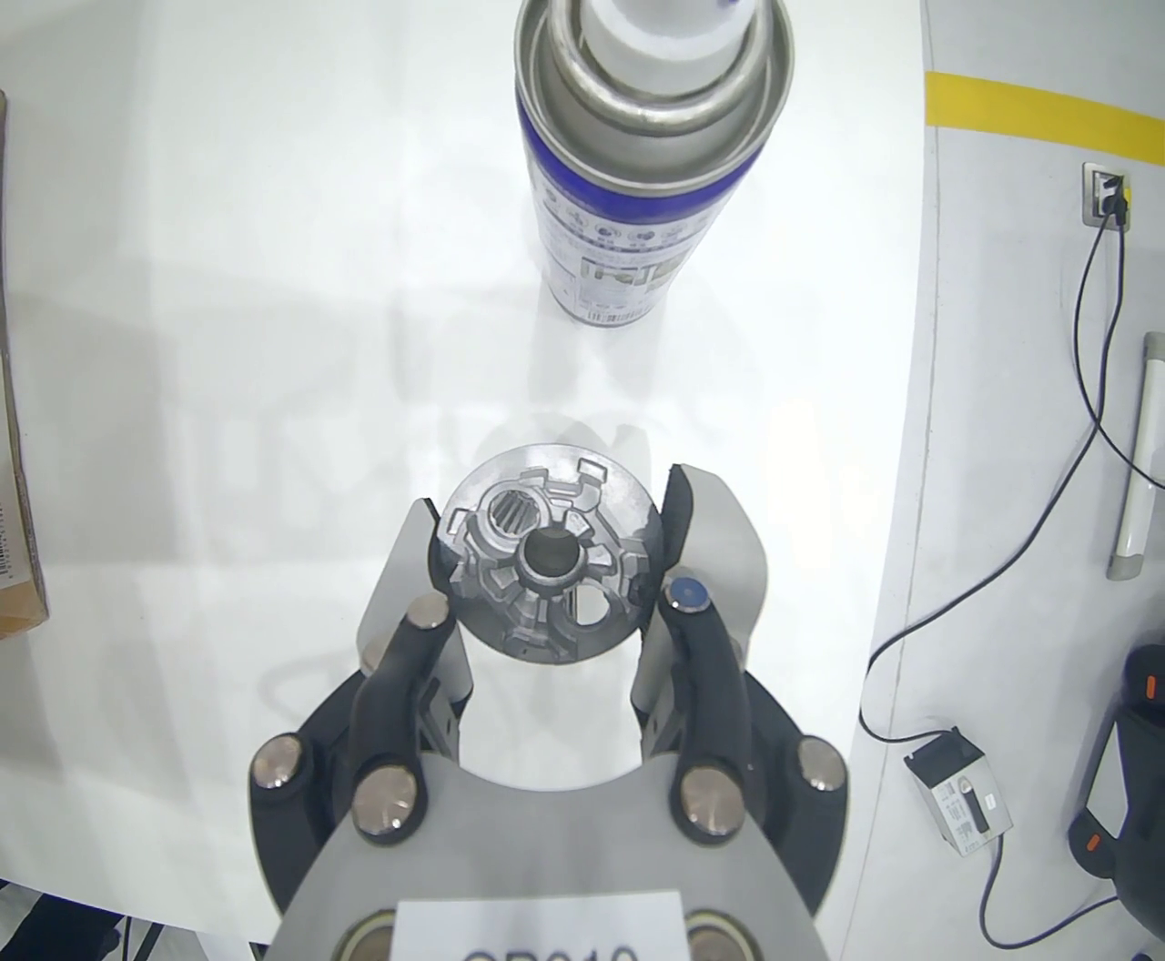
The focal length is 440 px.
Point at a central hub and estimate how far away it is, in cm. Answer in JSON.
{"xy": [546, 569], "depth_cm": 10.1}
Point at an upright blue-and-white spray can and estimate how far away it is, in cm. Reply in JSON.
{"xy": [637, 182], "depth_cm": 6.8}
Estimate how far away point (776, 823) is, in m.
0.062
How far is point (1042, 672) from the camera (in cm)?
81.2
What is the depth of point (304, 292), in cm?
15.8
